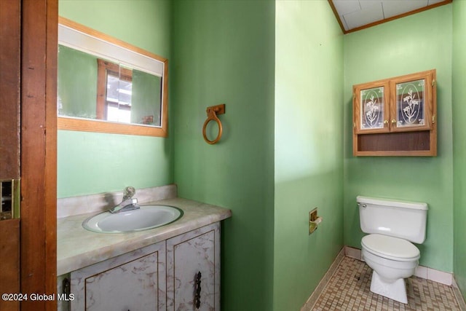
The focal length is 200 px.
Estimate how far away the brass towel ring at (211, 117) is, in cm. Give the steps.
Opposite edges: (216, 104), (211, 144)
Physical span ≈ 25.6 cm
Span in pixels = √((216 − 211)² + (144 − 104)²) = 40 px
Distance from the camera = focal length × physical span ÷ span in pixels = 200 × 25.6 ÷ 40 = 128.0 cm
